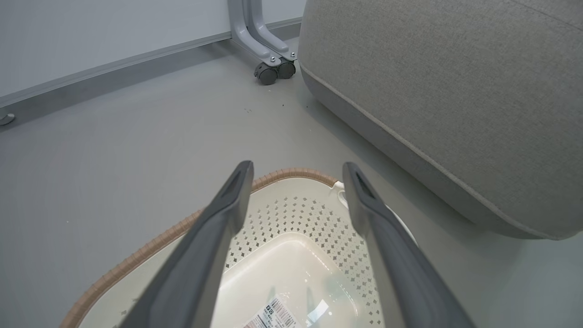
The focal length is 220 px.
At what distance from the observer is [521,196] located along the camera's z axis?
0.27m

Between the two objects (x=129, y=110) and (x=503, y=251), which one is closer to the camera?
(x=503, y=251)

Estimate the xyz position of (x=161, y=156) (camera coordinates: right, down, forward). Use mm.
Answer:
(-261, -1, 442)

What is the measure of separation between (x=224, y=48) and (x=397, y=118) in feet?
1.94

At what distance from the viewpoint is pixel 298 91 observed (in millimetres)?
616

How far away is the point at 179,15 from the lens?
0.53 m

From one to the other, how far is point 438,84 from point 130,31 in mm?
622

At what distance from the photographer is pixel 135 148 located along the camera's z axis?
1.466ft

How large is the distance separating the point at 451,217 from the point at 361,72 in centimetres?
32.4

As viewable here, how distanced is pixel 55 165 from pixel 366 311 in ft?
1.94

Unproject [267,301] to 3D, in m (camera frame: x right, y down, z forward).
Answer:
(-0.034, 0.200, 0.305)

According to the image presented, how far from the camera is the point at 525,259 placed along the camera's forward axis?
37.7cm

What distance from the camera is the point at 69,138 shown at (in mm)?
445

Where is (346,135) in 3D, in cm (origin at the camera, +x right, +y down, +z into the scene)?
(13.1, -5.1, 52.8)

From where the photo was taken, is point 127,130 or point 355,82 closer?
point 355,82

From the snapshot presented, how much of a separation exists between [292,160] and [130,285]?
0.33 meters

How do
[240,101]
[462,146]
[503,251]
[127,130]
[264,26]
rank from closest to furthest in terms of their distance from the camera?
[462,146] → [503,251] → [127,130] → [240,101] → [264,26]

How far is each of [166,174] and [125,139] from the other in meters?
0.14

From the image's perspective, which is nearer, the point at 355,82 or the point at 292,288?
the point at 292,288

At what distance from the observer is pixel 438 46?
0.896ft

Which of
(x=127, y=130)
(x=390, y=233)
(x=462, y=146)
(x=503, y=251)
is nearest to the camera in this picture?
(x=390, y=233)

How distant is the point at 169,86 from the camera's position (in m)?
0.58

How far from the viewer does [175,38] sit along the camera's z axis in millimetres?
560
